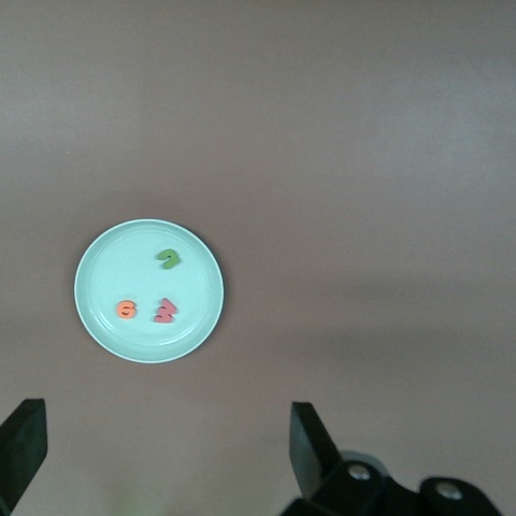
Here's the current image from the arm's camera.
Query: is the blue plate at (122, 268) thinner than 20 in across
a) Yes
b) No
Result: a)
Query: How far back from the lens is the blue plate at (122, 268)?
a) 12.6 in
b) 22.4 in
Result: b)
